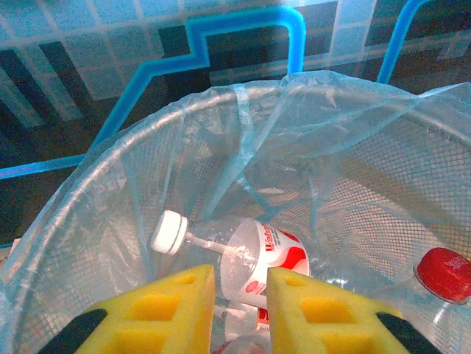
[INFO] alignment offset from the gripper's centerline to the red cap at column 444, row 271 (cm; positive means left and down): [-13, 6]
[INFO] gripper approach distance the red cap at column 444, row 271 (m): 0.07
